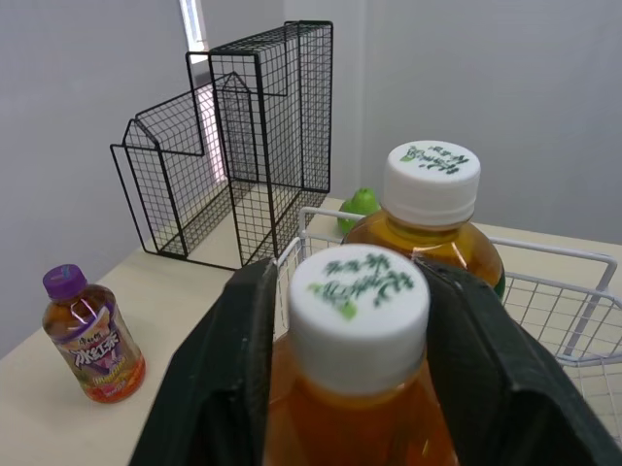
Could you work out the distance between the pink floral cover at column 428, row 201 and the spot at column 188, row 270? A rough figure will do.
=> I can't find the pink floral cover in this picture.
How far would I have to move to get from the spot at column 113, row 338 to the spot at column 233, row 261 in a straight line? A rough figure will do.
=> 0.22 m
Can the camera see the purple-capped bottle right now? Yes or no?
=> yes
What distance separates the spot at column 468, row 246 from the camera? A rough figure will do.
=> 0.12 m
